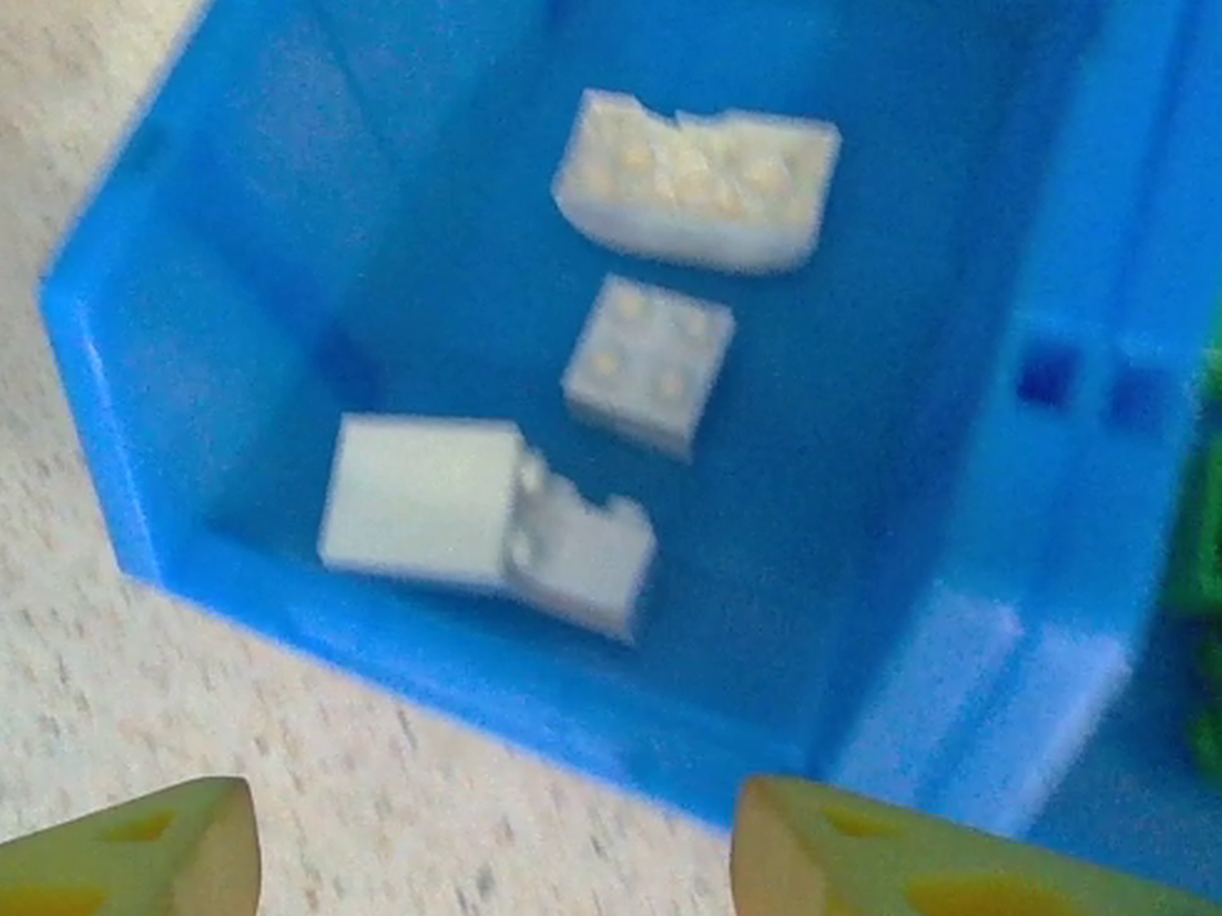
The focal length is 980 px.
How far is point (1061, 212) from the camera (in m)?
0.126
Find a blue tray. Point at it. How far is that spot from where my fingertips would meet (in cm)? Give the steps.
Where the fingertips would meet: pixel (493, 827), depth ≈ 9.3 cm
Blue tray: pixel (426, 643), depth ≈ 18.3 cm
Ahead = object depth - fingertip depth = 18.3 - 9.3 = 9.0 cm
Right of the fingertips ≈ -1.1 cm
Down from the fingertips ≈ -0.1 cm
Straight-line distance = √(ahead² + right² + down²) = √(9.0² + (-1.1)² + (-0.1)²) = 9.1 cm
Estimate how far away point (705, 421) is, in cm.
24.0
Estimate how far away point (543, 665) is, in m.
0.179
